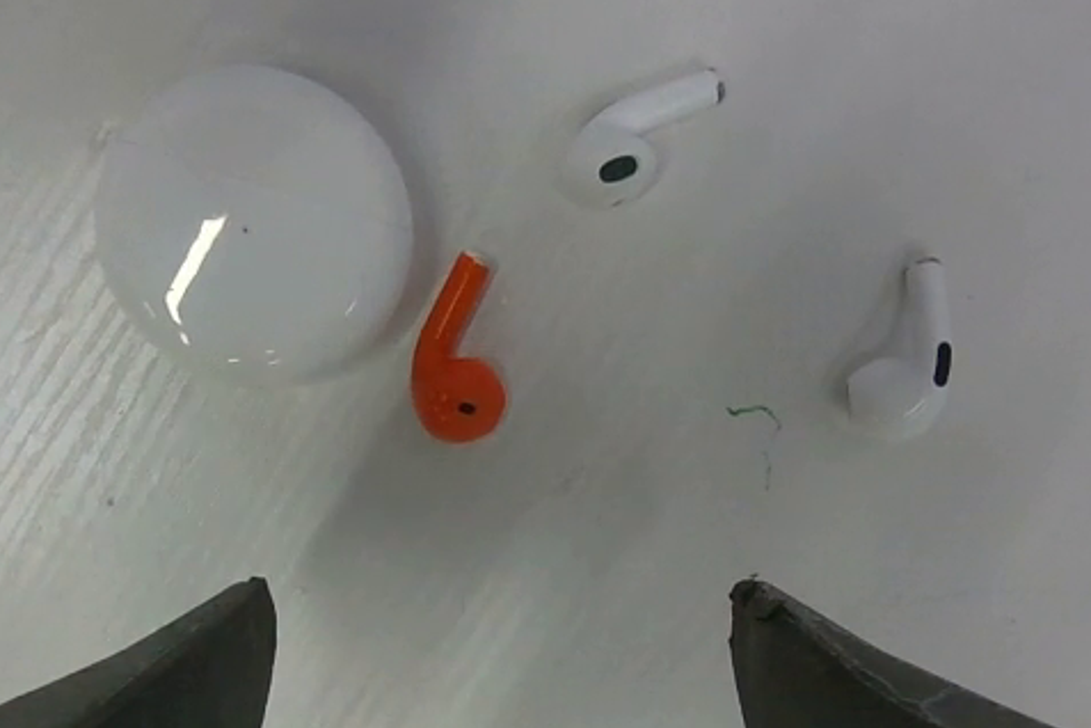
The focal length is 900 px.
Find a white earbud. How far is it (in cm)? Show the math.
Position in the image: (895, 392)
Edges: (873, 433), (946, 298)
Span in the image = √((946 − 873)² + (433 − 298)²) = 153 px
Real span ≈ 2.7 cm
Depth = focal length × real span ÷ span in the image = 900 × 2.7 ÷ 153 = 15.9 cm
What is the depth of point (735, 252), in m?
0.16
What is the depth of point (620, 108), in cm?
15.0
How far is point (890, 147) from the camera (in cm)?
15.9
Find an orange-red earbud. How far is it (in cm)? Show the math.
Position in the image: (458, 392)
Edges: (458, 257), (458, 440)
Span in the image = 440 − 257 = 183 px
Real span ≈ 3.1 cm
Depth = focal length × real span ÷ span in the image = 900 × 3.1 ÷ 183 = 15.2 cm
